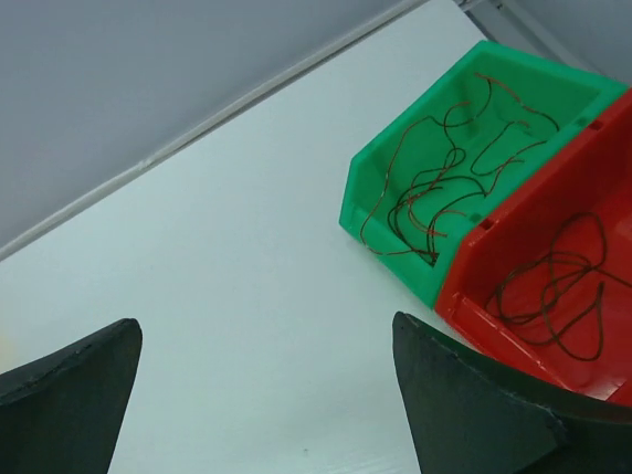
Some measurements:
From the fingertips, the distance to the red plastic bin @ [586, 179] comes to 26.4 cm.
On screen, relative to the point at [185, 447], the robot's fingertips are higher.
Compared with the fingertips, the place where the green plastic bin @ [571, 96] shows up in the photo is higher.
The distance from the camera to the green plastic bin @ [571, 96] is 30.4 cm.
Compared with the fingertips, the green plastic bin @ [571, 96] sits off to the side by 21.1 cm right.
